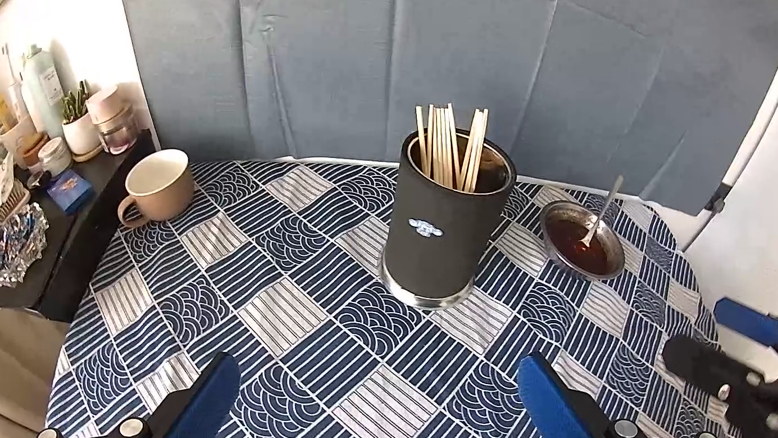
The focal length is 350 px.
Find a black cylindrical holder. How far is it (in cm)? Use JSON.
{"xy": [441, 228], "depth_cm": 29.2}
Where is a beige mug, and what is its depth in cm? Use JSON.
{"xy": [160, 172], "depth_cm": 41.4}
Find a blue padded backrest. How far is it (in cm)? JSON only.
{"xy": [619, 37], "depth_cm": 32.0}
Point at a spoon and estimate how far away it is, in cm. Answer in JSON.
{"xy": [619, 180], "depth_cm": 46.1}
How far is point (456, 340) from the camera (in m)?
0.357
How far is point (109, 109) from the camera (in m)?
0.366
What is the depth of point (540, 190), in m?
0.533
